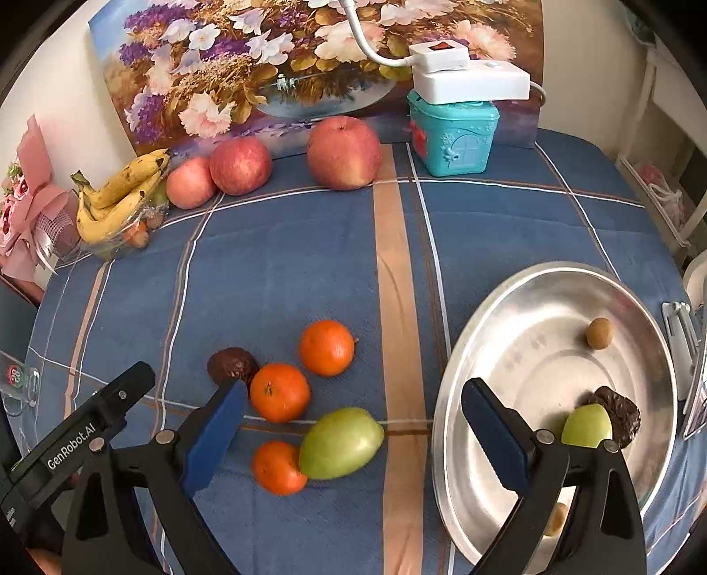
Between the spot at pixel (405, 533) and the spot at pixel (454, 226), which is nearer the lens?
the spot at pixel (405, 533)
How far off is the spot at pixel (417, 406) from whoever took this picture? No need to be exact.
16 centimetres
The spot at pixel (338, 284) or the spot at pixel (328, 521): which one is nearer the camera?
the spot at pixel (328, 521)
